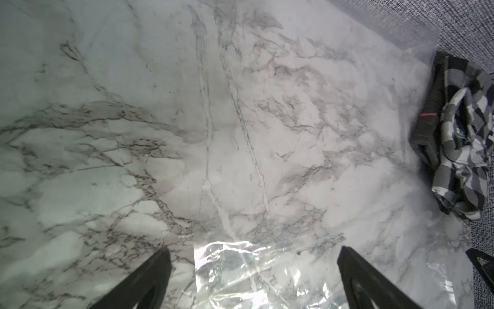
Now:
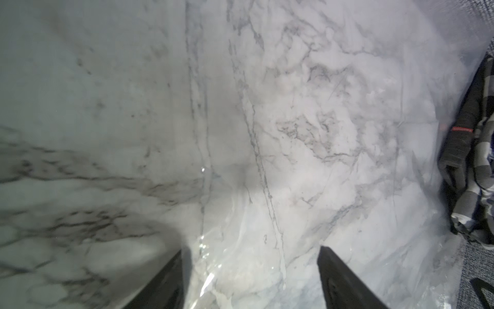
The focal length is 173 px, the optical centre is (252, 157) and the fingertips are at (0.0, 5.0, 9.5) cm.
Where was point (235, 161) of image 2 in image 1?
[226, 122]
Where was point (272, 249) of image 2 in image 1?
[256, 185]
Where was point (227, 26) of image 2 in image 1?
[219, 46]
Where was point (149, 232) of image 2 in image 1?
[177, 156]
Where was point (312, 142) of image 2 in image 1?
[281, 115]
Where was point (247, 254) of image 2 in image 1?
[238, 185]
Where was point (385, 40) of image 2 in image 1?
[335, 47]
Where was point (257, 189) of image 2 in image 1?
[242, 141]
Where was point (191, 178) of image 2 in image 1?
[200, 129]
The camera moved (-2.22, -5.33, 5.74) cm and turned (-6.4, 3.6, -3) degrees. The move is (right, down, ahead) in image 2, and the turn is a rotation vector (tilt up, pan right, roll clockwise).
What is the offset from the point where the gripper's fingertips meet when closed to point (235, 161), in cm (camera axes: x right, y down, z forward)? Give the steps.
Match in image 1: (226, 122)
Lens distortion: small
Without the rotation = (226, 122) rotated by (6.4, -3.6, 3) degrees = (216, 99)
Shift in y = 99 - 161 = -62 px
Pixels from centre = 99 - 157 = -58 px
Depth = (focal length * move down - pixels from centre * move ahead) / shift = (173 * (-5.33) - (-58) * 5.74) / (-62) = (-922.09 - (-332.92)) / (-62) = -589.17 / (-62) = 9.5 cm
Right of the camera = (x - centre x) * depth / focal length = (235 - 252) * 9.5 / 173 = -0.9 cm
Down from the camera = (y - centre y) * depth / focal length = (161 - 157) * 9.5 / 173 = 0.2 cm
Offset = (right, down, depth) - fingertips = (-0.9, 0.2, 9.5) - (0.0, 5.0, 9.5) = (-0.9, -4.8, 0.0) cm
Between the fingers? no
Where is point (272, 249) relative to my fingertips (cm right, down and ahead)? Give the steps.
Match in image 1: (256, 185)
Lens distortion: small
Without the rotation = (256, 185) rotated by (6.4, -3.6, 3) degrees = (244, 165)
Shift in y = 165 - 249 = -84 px
Pixels from centre = 165 - 157 = 8 px
Depth = (focal length * move down - pixels from centre * move ahead) / shift = (173 * (-5.33) - 8 * 5.74) / (-84) = (-922.09 - 45.92) / (-84) = -968.01 / (-84) = 11.5 cm
Right of the camera ≈ 1.3 cm
Down from the camera ≈ 5.7 cm
Offset = (right, down, depth) - fingertips = (1.3, 5.7, 11.5) - (0.0, 5.0, 9.5) = (1.3, 0.7, 2.0) cm
Between the fingers? maybe
